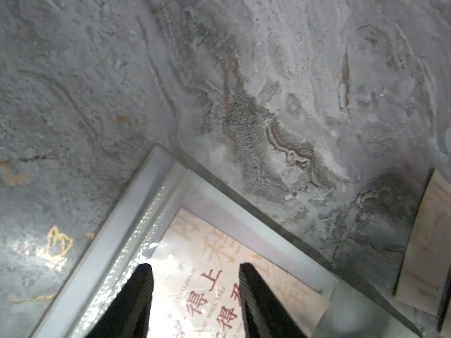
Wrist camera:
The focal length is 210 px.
Please estimate the fingertips' distance from the cream card at (442, 209). I need it in cm. 33.2cm
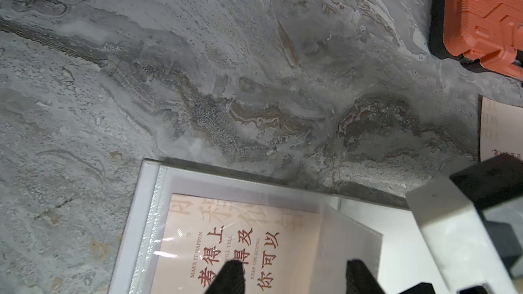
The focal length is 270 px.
Please estimate the fingertips' distance from the orange tool case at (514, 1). I need it in cm. 41.7cm
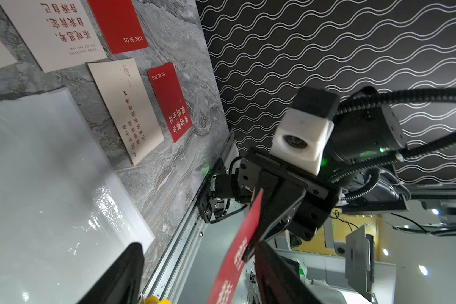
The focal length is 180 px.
Please estimate the fingertips' distance from the red card at (163, 77). I need it in cm. 34.9cm
